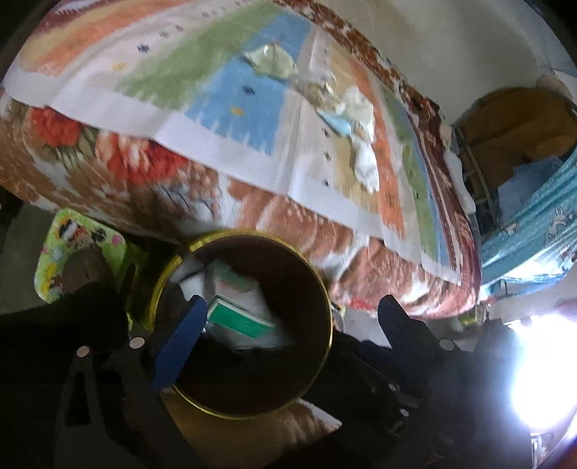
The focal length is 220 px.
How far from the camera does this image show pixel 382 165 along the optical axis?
17.70 inches

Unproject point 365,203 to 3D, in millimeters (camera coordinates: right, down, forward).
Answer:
(116, -56, 337)

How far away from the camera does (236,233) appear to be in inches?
10.21

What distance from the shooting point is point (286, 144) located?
0.892 ft

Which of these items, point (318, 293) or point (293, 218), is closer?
point (293, 218)

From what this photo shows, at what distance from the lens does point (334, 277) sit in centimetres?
36.5

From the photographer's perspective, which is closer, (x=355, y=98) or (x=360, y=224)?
(x=360, y=224)

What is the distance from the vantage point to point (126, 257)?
15.45 inches

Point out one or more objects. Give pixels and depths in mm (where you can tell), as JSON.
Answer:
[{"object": "blue scrap", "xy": [337, 122], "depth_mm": 352}, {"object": "white tissue", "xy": [366, 164], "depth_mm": 355}, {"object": "pale green wrapper", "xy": [271, 61], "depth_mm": 275}, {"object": "green cartoon-print stool", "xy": [72, 237]}]

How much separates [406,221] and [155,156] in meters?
0.467

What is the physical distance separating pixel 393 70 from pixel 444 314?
119.6 cm

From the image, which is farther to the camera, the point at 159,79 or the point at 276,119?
the point at 276,119

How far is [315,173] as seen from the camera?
0.286 m

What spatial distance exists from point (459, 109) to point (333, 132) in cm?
138.4

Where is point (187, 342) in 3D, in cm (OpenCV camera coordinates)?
(-4.7, 4.7, 8.4)

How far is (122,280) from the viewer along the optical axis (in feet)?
1.233

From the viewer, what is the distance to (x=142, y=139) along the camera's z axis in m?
0.167

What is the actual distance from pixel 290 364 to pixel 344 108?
43.2 centimetres
